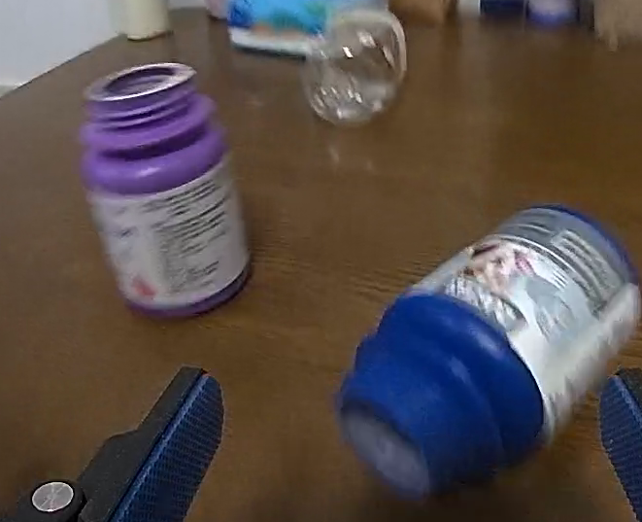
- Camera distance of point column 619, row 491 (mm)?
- 163 millimetres
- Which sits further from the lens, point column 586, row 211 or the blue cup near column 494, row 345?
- point column 586, row 211
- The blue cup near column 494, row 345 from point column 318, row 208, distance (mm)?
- 186 millimetres
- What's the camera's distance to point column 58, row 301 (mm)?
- 276 millimetres
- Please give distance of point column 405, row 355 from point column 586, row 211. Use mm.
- 188 millimetres
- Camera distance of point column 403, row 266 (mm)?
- 271 millimetres
